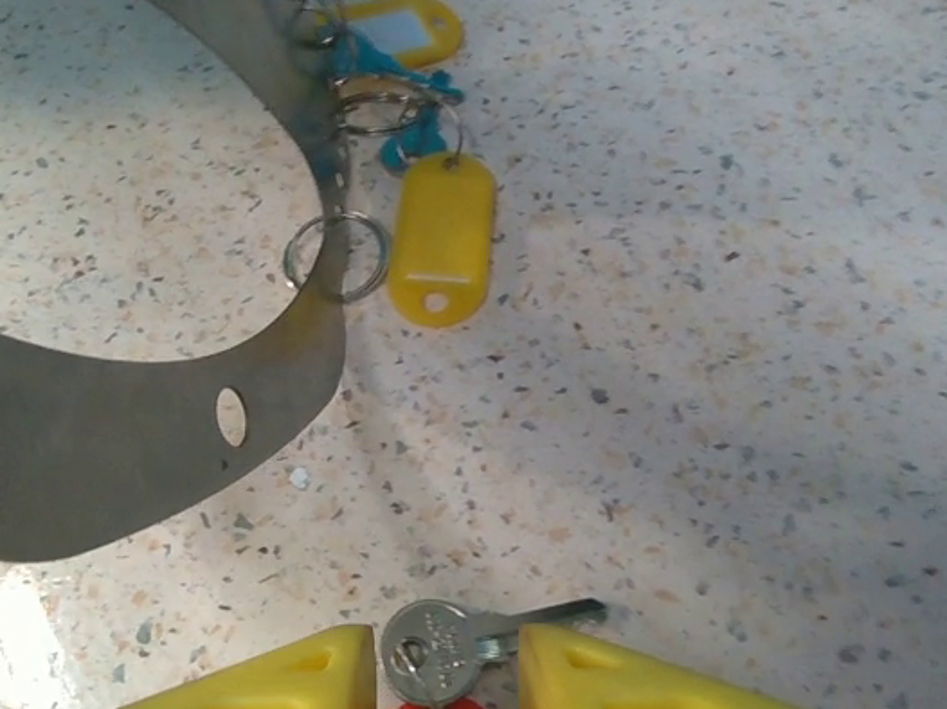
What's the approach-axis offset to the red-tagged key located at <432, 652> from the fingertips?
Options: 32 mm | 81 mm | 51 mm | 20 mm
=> 20 mm
